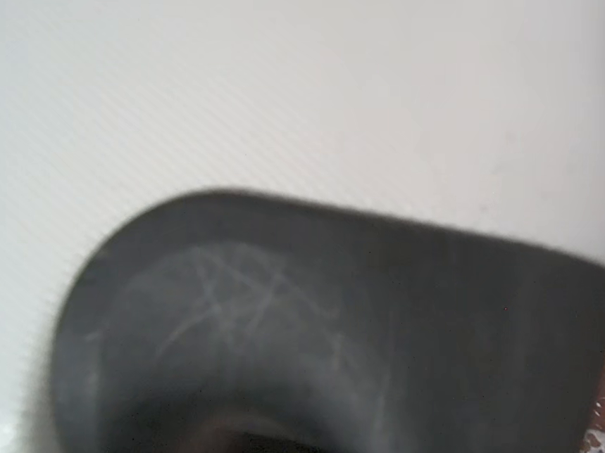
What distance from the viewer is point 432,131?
6.4 cm

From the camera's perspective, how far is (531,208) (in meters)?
0.060

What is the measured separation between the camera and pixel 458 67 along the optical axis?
2.60 inches

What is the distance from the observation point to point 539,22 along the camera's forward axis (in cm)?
6.9

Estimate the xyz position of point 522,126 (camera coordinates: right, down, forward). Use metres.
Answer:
(0.031, -0.013, 0.064)

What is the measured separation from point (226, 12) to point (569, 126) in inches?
2.07

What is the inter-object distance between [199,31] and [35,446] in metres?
0.056

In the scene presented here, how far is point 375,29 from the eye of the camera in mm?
69

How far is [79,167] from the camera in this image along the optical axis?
7.0 centimetres

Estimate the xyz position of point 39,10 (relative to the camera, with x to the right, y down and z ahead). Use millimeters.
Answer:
(-38, -30, 78)

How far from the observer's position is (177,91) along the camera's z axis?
2.77 inches

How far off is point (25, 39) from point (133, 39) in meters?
0.016

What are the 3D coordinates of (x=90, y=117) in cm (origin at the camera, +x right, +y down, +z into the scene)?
(-2.8, -1.4, 7.1)

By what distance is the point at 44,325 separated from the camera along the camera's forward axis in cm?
6.5

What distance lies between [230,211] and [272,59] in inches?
0.89

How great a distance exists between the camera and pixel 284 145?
0.215 feet
